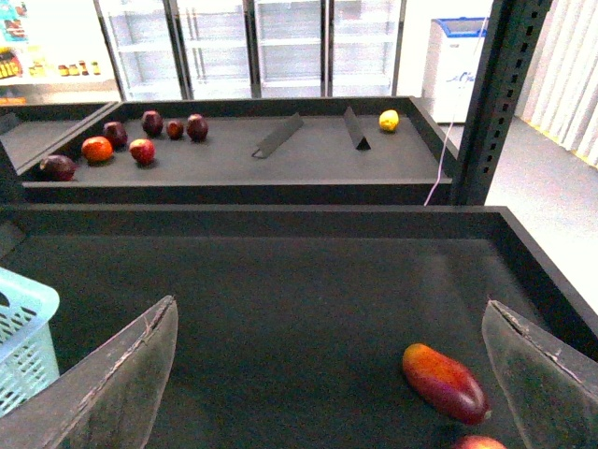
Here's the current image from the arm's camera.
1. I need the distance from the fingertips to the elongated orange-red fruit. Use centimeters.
44.7
